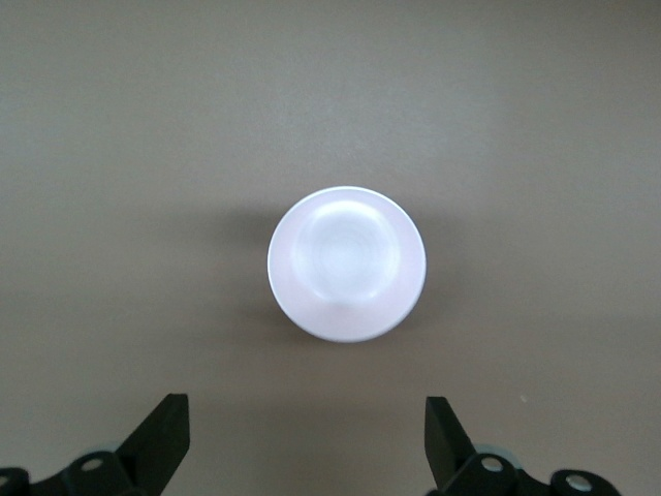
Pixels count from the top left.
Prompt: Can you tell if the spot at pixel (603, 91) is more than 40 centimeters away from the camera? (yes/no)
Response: no

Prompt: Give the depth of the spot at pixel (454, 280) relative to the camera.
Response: 34.8 centimeters

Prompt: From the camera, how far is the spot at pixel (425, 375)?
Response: 36.5 centimeters

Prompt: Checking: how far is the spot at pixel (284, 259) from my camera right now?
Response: 32.7 centimeters

